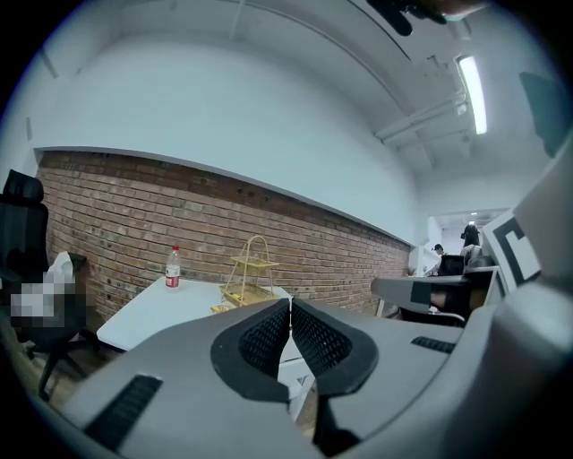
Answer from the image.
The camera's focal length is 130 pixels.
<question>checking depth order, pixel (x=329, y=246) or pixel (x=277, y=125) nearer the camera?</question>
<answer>Pixel (x=277, y=125)</answer>
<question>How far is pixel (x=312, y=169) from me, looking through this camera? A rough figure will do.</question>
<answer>0.96 m</answer>
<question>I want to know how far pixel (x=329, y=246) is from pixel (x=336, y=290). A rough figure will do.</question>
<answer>0.45 m</answer>
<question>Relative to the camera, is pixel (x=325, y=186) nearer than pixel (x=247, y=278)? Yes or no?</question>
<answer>No</answer>
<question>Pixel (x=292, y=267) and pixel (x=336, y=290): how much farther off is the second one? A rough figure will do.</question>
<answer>0.20 m</answer>
